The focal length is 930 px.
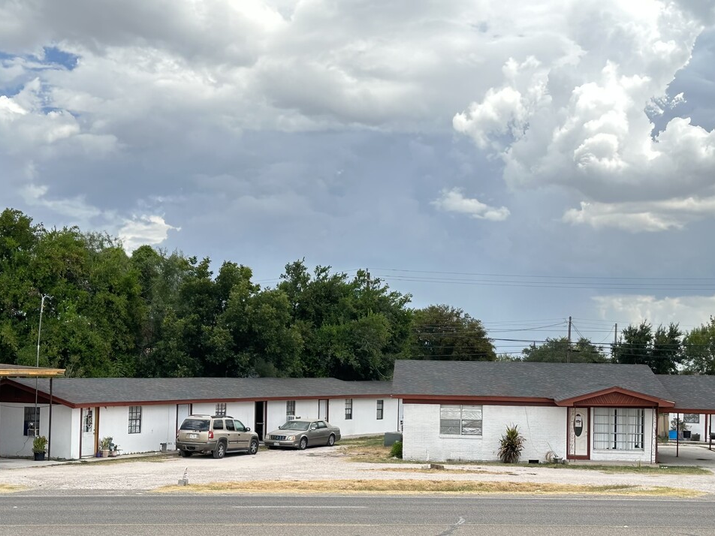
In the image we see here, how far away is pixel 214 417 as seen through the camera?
137ft

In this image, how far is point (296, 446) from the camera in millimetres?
47143

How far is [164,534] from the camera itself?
713 inches

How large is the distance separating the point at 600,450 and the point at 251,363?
28.6 meters

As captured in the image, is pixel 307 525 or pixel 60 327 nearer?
pixel 307 525

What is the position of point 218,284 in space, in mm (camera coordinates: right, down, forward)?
(-9454, 1152, 63598)

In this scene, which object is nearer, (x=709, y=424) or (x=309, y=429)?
(x=309, y=429)

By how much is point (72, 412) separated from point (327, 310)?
109ft

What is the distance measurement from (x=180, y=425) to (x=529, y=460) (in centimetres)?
1681

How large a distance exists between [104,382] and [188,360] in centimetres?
1701

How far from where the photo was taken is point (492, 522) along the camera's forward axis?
20565 millimetres

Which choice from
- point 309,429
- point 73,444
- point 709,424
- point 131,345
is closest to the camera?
point 73,444

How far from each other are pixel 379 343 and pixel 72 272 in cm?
2227

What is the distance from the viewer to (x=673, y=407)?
41.2m

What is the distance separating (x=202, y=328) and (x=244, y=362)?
3.61 m

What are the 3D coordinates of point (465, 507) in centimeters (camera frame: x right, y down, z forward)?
(274, 610, 2347)

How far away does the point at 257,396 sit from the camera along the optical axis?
166ft

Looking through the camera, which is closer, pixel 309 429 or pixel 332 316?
pixel 309 429

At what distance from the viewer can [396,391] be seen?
41683mm

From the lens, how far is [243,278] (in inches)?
2528

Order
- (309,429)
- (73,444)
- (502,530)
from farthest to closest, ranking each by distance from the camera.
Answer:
(309,429) > (73,444) > (502,530)

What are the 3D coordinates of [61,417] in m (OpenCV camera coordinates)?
(-12.71, 6.44, 40.51)

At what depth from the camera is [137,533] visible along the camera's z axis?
18.3 metres
